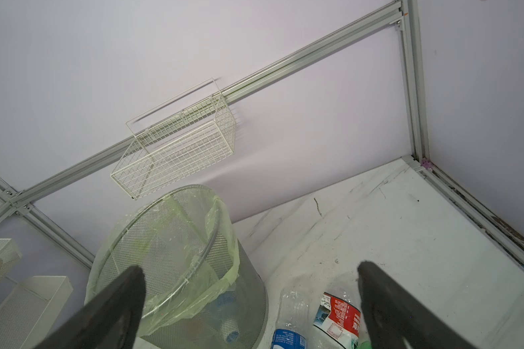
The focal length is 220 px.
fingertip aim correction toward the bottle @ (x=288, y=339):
7.1 cm to the right / 37.6 cm down.
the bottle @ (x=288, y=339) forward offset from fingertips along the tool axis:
15.4 cm.
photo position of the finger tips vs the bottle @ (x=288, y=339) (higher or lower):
Higher.
